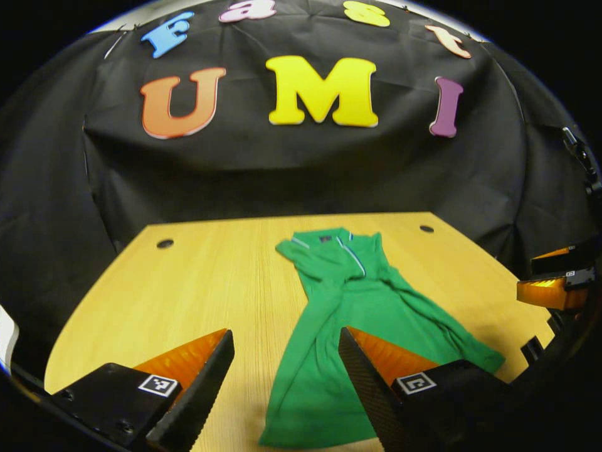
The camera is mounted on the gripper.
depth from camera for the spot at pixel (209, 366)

About 6.6cm from the camera.

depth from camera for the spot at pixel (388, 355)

About 8.0cm from the camera.

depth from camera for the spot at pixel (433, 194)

About 64.1cm from the camera.

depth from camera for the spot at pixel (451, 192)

About 58.6cm from the camera.

